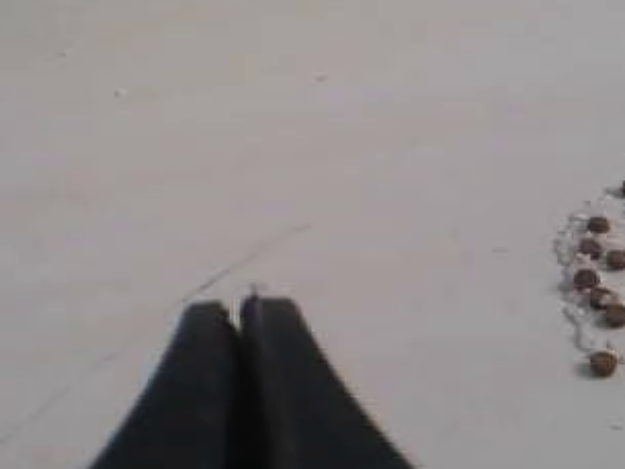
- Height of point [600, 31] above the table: 0.0 centimeters
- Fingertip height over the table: 18.2 centimeters
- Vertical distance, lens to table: 27.4 centimeters
